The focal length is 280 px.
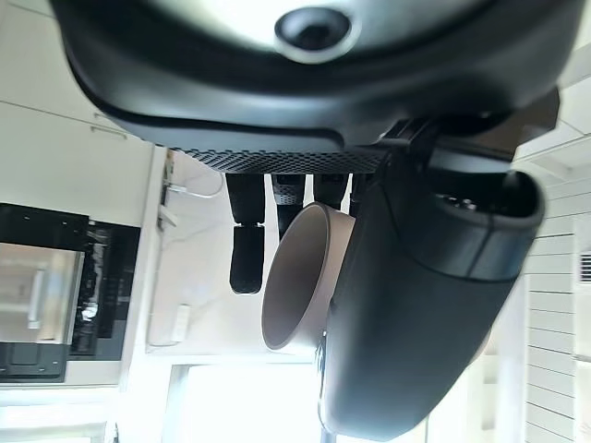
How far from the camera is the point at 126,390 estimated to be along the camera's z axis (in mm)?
1127

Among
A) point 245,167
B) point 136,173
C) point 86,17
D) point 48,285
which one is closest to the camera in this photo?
point 86,17

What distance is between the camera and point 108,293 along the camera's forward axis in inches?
44.38

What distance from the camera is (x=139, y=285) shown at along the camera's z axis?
1.142m

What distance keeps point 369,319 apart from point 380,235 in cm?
2.1

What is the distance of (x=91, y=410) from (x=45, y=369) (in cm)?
47.9

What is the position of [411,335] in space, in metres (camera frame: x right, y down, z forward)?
(0.024, 0.024, 0.065)

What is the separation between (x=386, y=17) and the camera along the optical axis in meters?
0.040

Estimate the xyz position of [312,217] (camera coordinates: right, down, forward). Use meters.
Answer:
(0.002, -0.008, 0.141)

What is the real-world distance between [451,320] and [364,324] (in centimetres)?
1.9

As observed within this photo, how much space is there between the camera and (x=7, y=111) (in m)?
1.025

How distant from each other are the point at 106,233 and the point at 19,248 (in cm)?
32.7

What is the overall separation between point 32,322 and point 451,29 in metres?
1.178

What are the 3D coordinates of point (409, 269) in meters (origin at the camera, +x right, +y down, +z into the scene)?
(0.021, 0.008, 0.058)

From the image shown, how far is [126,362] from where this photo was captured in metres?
1.105

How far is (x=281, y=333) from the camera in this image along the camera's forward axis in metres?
0.137

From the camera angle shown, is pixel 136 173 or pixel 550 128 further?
pixel 136 173

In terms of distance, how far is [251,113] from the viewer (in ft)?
0.168

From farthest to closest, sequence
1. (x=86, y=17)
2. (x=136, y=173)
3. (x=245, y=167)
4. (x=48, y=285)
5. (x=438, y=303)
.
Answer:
1. (x=136, y=173)
2. (x=48, y=285)
3. (x=245, y=167)
4. (x=438, y=303)
5. (x=86, y=17)

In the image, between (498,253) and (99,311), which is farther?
(99,311)

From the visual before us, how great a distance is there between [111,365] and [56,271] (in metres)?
0.496

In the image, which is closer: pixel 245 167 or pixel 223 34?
pixel 223 34

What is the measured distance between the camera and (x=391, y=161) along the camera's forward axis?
60 millimetres
